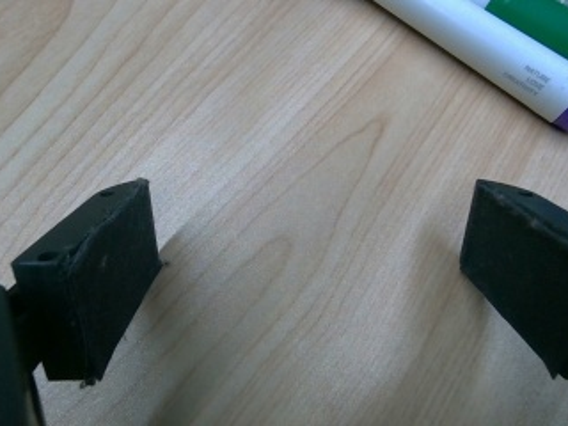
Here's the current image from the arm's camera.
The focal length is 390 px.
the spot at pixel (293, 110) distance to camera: 12 cm
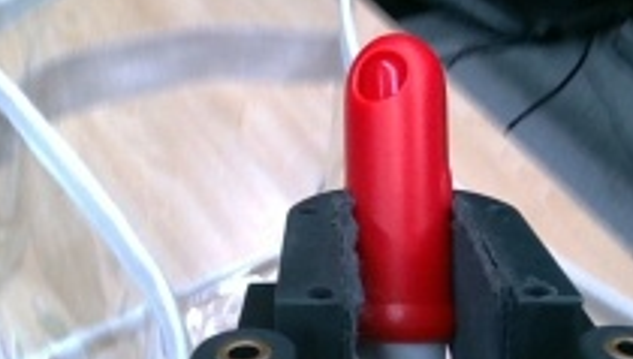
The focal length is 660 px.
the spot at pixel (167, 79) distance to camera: 29 cm
